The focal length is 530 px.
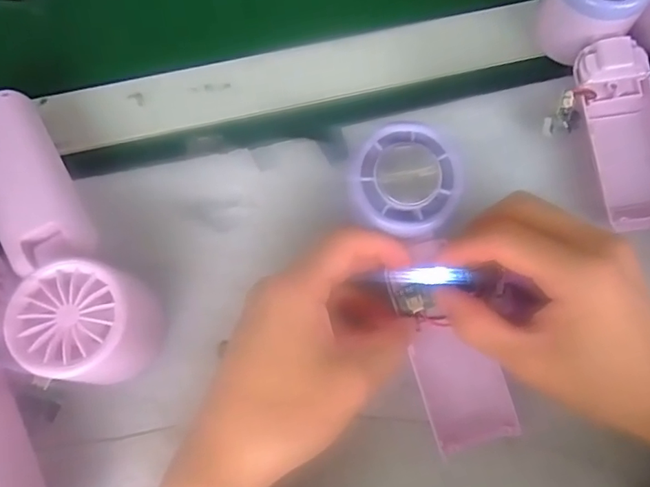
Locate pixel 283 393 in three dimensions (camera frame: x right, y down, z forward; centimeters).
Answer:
(-1.7, 6.1, 21.5)

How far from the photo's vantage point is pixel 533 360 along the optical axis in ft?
0.750

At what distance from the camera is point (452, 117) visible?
13.30 inches

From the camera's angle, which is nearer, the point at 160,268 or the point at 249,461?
the point at 249,461

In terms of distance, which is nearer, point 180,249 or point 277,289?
point 277,289

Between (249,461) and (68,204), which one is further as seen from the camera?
(68,204)

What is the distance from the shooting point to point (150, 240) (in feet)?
0.960

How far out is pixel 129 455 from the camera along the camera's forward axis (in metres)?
0.279

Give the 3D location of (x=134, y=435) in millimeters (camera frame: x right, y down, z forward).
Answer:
(-99, 100, 281)

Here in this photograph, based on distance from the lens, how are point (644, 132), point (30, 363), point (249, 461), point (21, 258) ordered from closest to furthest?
1. point (249, 461)
2. point (30, 363)
3. point (21, 258)
4. point (644, 132)

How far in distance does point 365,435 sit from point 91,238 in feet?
0.576

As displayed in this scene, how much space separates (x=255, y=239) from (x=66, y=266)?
0.097 m

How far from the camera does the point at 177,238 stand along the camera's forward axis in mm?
297

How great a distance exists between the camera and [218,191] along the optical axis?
30.8 cm

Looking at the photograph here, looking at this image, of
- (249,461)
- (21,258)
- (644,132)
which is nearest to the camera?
(249,461)

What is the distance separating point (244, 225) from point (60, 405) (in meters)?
0.132

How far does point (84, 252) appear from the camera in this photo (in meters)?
0.275

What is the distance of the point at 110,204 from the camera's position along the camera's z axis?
291 mm

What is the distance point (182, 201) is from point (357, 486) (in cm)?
18.0

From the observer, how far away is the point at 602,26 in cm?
29.1

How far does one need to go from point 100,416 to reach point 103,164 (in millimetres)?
135

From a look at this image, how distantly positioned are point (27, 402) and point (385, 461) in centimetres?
18.4

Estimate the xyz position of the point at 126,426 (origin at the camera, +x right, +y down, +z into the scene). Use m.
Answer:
(-0.103, 0.095, 0.281)
